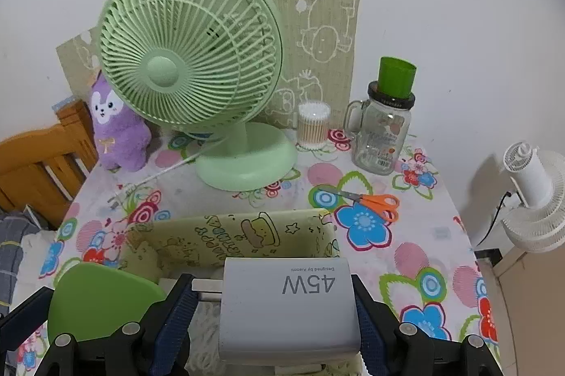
> Subtracting the camera distance of the green desk fan from that of the purple plush, is the result negative or positive?
positive
> With depth measured from the camera, does `depth(the purple plush) > depth(the green desk fan)` hold?
yes
> If the green desk fan and the cotton swab jar were swept leftward together in the camera's view, which of the cotton swab jar or the green desk fan would be at the back, liable to be bumped from behind?
the cotton swab jar
> To reach the cotton swab jar starting at the green desk fan, which would be the wrong way to move in the image, right or left?
left
> If a tape measure were stretched from the purple plush to the green cup, which way would it unroll in the image, left or right?
right
> Reading the image from right to left, which do you come to first, the purple plush or the green cup?
the green cup
